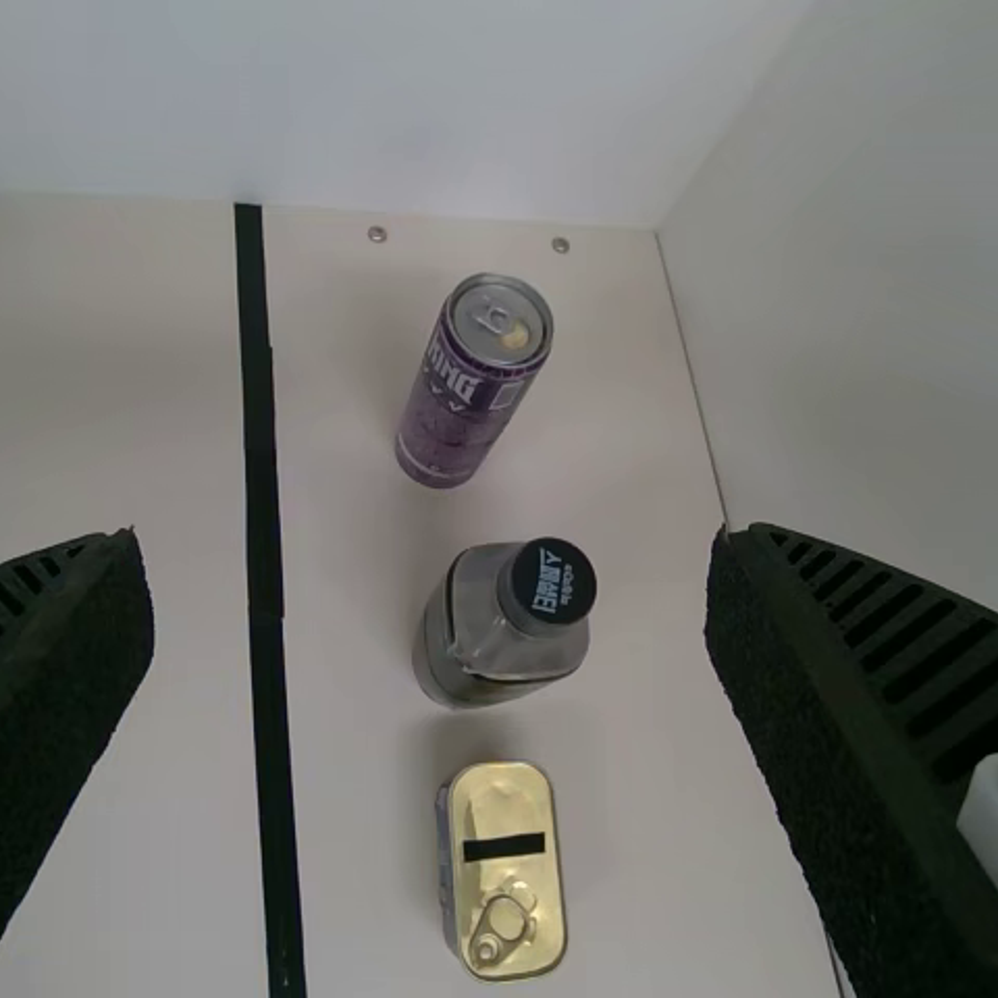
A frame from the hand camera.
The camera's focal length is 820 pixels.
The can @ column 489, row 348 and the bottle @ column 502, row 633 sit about 13.6 cm from each other.
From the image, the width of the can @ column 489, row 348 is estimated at 5.3 cm.
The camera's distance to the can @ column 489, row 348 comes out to 39.4 cm.
